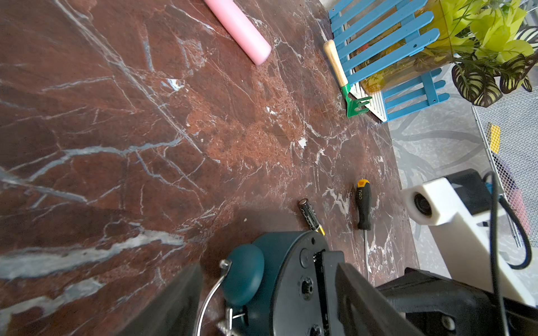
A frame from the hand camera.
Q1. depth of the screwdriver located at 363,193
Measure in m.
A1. 0.344

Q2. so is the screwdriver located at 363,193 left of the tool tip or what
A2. Nope

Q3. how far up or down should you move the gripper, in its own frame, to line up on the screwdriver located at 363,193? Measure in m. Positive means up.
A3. -0.107

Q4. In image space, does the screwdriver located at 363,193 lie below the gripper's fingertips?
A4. Nope

